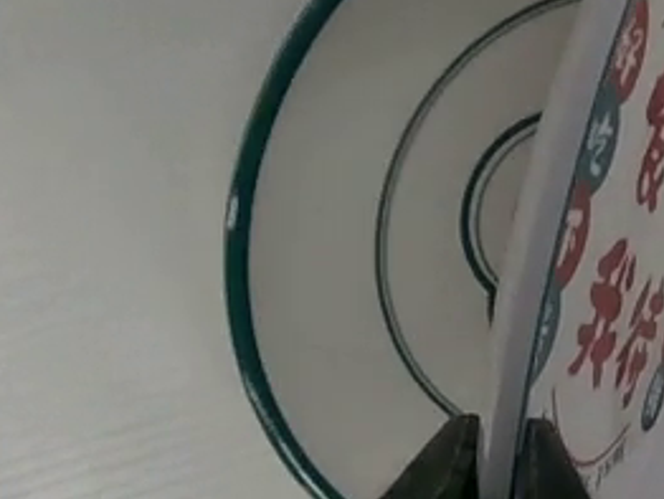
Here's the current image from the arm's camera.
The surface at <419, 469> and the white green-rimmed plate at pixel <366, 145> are 4.2 in apart.
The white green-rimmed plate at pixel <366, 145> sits 8.4 in from the camera.
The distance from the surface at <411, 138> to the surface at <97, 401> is 3.5 in.
